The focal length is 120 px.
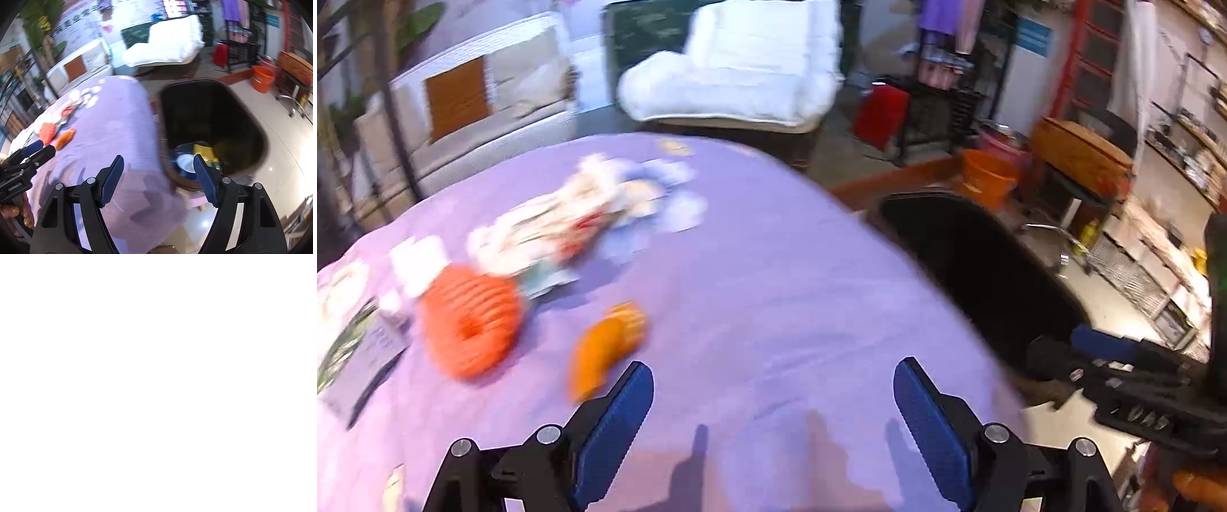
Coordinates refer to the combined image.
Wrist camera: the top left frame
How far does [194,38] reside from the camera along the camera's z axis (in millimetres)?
1182

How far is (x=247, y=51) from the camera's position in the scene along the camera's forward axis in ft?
3.38

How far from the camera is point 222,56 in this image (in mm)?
1158

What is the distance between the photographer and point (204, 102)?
1.211 feet

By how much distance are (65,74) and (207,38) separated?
9.111ft

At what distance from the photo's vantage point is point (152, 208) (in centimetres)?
12.3

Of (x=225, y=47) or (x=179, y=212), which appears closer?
(x=179, y=212)

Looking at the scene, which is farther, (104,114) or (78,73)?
(78,73)

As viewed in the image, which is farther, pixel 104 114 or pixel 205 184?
pixel 104 114

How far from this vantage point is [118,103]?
10.07 inches

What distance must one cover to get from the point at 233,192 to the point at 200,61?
1822 millimetres

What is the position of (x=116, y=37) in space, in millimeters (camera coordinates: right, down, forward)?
(-839, -1796, 1815)

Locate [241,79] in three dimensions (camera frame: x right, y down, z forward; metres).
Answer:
(1.080, -0.615, 1.210)

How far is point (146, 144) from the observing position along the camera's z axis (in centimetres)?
18.4

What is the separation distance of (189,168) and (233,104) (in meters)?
0.23

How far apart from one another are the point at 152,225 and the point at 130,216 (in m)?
0.03

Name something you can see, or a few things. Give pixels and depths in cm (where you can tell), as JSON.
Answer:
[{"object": "scrap", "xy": [65, 137], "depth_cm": 24.5}, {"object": "black trash bin", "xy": [211, 125], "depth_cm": 42.3}, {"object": "orange bucket", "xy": [262, 80]}]

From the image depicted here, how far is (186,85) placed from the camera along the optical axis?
1.104 feet
